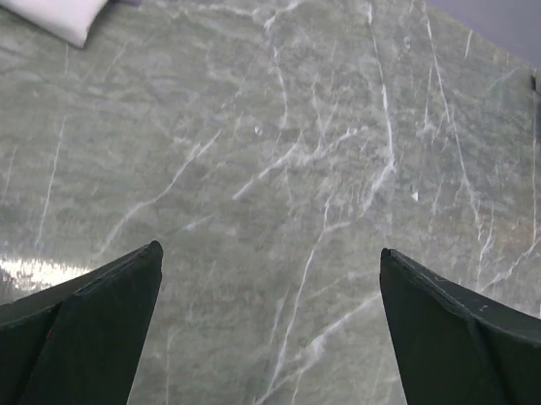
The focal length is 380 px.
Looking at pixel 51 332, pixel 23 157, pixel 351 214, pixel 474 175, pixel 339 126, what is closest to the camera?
pixel 51 332

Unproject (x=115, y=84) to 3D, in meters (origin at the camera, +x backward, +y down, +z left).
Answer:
(-0.280, -0.086, 0.112)

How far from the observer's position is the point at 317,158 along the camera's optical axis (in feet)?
1.12

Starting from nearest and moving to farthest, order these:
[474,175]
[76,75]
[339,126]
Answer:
1. [76,75]
2. [339,126]
3. [474,175]

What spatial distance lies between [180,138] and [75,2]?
0.11m

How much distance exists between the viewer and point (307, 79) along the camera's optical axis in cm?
36.3

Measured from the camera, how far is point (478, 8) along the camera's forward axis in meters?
0.50

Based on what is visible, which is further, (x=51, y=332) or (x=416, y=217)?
(x=416, y=217)

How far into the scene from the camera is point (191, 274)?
0.26 m

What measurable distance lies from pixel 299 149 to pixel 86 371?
0.869 ft

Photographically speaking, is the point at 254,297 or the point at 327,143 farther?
the point at 327,143

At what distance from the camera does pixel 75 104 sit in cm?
26.4

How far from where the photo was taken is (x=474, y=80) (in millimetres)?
493

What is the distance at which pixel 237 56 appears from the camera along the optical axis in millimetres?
335

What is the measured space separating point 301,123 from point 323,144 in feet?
0.09

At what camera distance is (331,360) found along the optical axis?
0.947ft

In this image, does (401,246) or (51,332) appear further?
(401,246)

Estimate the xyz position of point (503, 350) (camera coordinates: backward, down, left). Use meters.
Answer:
(-0.063, 0.025, -0.040)

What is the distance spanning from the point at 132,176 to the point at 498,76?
519 mm

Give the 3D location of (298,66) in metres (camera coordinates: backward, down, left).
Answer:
(-0.363, -0.130, -0.027)

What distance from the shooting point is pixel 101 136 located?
0.27 metres

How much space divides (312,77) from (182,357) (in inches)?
10.63

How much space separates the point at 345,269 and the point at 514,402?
261mm
